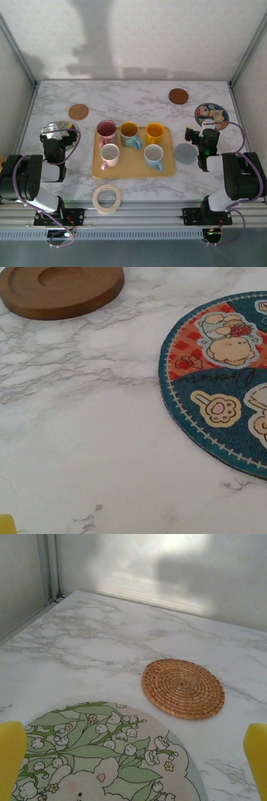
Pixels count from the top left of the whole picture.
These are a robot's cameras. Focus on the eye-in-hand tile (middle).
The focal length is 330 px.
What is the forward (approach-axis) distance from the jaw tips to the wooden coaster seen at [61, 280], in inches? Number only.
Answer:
9.5
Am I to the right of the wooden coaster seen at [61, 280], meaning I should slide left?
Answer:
Yes.
